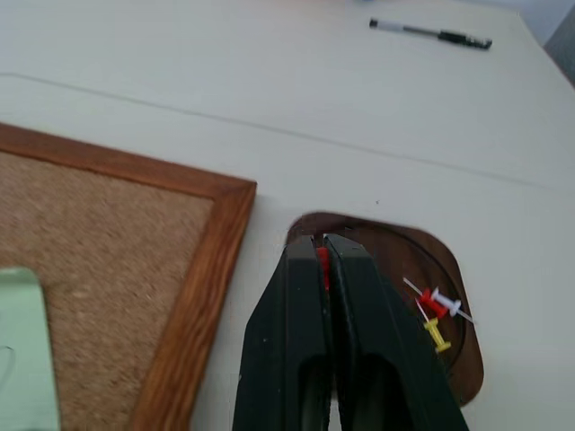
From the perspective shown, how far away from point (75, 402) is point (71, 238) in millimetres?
69

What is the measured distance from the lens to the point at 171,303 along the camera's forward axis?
14.6 centimetres

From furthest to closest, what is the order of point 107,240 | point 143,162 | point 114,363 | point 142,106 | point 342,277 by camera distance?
point 142,106
point 143,162
point 107,240
point 114,363
point 342,277

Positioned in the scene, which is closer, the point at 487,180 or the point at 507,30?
the point at 487,180

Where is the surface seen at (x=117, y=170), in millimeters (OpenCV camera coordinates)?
(-86, -24, 182)

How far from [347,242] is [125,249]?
0.368 ft

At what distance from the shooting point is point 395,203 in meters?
0.22

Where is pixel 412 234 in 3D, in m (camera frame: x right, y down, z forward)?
(0.071, 0.010, 0.194)

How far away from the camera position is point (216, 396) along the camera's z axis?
0.14m

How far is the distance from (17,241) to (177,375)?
93 millimetres

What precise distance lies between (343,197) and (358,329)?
160mm

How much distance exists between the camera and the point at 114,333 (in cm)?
13.5

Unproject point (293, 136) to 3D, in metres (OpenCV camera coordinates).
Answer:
(0.007, -0.055, 0.244)

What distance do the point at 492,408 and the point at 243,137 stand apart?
0.641 ft

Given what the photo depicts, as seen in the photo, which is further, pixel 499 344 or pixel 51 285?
pixel 499 344

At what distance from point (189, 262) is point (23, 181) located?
0.305 feet

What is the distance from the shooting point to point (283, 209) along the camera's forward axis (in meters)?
0.20

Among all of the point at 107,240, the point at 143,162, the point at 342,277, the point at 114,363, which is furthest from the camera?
the point at 143,162

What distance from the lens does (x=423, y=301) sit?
167 mm

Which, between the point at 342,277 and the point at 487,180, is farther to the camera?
the point at 487,180

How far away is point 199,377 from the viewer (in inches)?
5.05

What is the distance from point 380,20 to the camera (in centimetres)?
40.3

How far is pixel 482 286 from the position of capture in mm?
191
